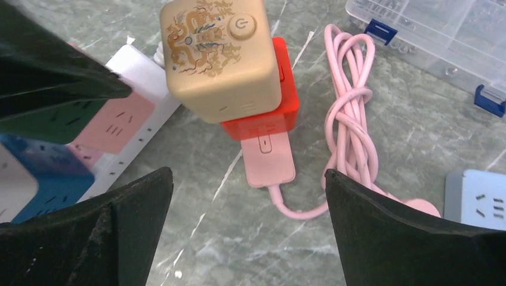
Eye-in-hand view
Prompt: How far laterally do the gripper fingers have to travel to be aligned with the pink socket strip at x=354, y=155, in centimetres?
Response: That's 8.9 centimetres right.

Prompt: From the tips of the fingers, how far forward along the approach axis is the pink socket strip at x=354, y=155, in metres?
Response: Approximately 0.055 metres.

